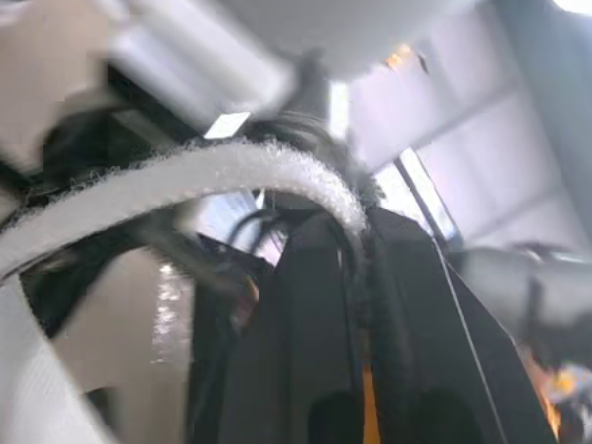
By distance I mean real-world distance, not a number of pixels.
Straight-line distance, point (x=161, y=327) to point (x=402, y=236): 0.25 m.
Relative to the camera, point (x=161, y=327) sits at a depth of 0.30 m.
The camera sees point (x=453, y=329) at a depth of 0.06 m.
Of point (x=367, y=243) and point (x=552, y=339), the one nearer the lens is point (x=367, y=243).
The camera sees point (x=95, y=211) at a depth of 0.06 m.
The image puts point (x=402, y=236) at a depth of 0.08 m.
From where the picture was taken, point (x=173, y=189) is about 0.06 m away.
